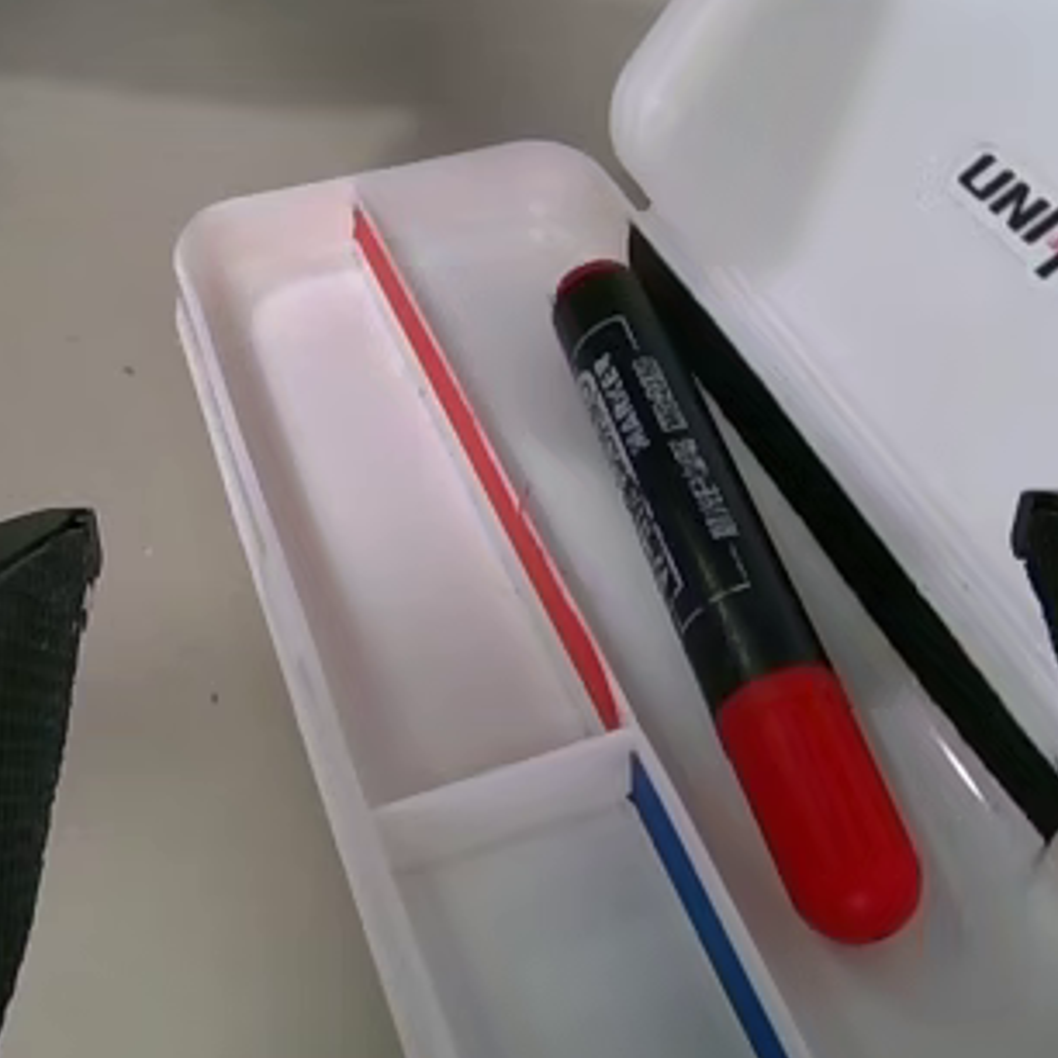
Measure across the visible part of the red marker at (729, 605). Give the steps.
Physical size ≈ 1.7 cm
Opposite edges: (674, 630), (787, 579)
Size in the image = √((787 − 674)² + (630 − 579)²) = 124 px
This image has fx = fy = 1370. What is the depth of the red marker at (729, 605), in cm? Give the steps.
Depth = focal length × physical size ÷ size in the image = 1370 × 1.7 ÷ 124 = 18.8 cm
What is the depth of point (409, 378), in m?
0.253
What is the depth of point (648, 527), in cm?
20.6
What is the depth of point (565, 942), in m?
0.174
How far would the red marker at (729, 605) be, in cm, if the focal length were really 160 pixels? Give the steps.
Depth = focal length × physical size ÷ size in the image = 160 × 1.7 ÷ 124 = 2.2 cm
